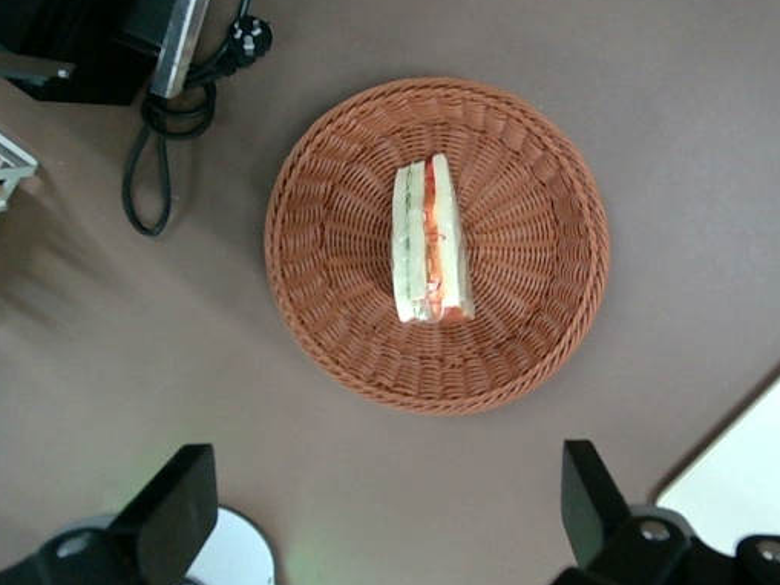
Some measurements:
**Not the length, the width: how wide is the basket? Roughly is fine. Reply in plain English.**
Measured across, the basket comes to 292 millimetres.

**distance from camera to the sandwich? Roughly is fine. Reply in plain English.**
Seen from the camera, the sandwich lies at a depth of 466 millimetres.

